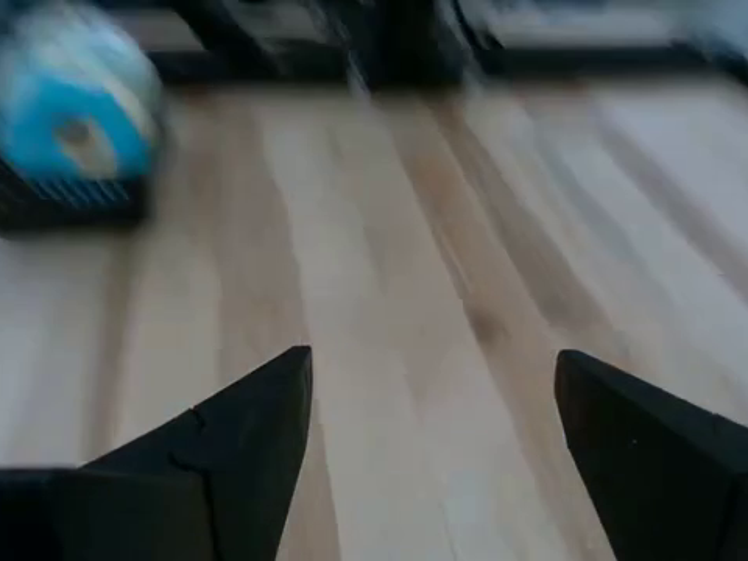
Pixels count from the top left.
### What left-right and up-down translation of the end effector aligns it with the black bin seen at (30, 195), leaving depth alone in inches? Answer in a sentence.
Before approaching the black bin seen at (30, 195), the arm must first move 7.8 inches to the left and 0.3 inches up.

### Side of the blue donut seen at (61, 109) with respect to the end effector: left or right? Answer in a sentence.
The lateral correction needed for the blue donut seen at (61, 109) is to the left.

### The blue donut seen at (61, 109) - up or down from the gripper's centerline in the wrist image? Answer in a sentence.
Judging by the wrist camera, the tool tip reaches alignment with the blue donut seen at (61, 109) by moving up.

### Is the black bin seen at (30, 195) beyond where the jaws end up after a 8 inches advance along their pointing direction?
Nope

